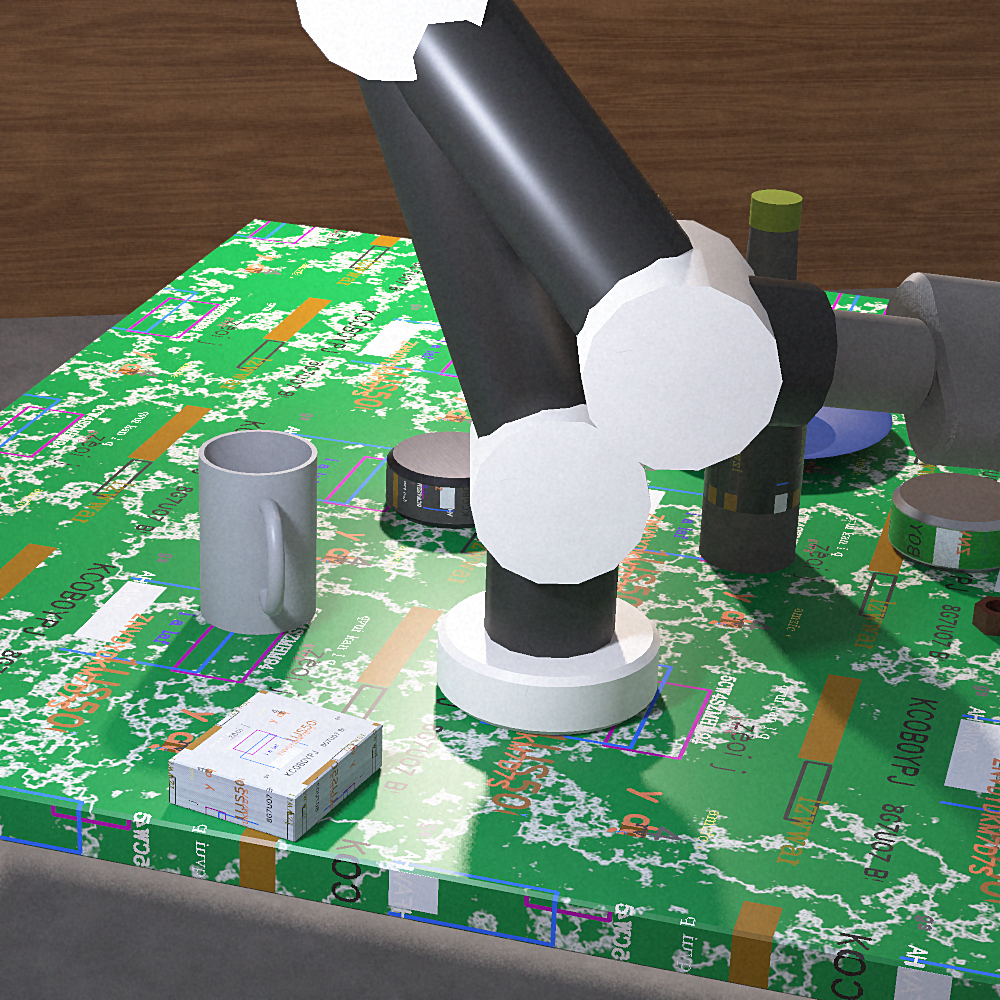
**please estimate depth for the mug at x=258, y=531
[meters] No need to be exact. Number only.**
1.4

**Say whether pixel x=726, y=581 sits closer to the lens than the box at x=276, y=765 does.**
no

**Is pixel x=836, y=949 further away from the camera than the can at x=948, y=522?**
no

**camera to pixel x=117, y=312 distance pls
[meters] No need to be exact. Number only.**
4.2

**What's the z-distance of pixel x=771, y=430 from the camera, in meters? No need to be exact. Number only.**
1.5

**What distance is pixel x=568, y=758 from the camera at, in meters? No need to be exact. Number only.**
1.3

